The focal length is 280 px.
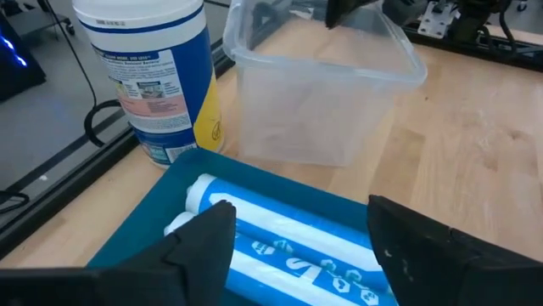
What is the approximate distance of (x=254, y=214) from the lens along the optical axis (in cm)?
26.4

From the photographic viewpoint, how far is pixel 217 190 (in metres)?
0.28

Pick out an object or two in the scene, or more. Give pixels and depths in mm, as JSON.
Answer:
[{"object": "blue tray", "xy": [145, 222], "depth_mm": 256}, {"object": "Lysol wipes", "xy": [157, 76], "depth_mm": 263}]

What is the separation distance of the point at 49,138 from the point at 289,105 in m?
1.78

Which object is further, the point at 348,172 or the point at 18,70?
the point at 18,70

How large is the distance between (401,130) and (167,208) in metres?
0.34

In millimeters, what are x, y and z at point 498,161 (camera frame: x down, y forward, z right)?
(7, 372, 308)

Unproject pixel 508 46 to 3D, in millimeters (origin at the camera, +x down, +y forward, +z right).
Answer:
(-215, 534, 461)

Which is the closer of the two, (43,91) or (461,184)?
(461,184)

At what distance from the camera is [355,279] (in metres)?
0.23

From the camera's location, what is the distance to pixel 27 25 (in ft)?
6.89

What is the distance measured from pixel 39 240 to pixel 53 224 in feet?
0.06

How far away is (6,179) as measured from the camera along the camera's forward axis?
1.34m

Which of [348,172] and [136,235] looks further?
[348,172]

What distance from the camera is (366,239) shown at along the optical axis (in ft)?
0.83

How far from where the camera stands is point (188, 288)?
0.203 feet

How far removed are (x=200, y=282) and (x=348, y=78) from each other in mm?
218

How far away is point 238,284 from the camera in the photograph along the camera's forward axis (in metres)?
0.23
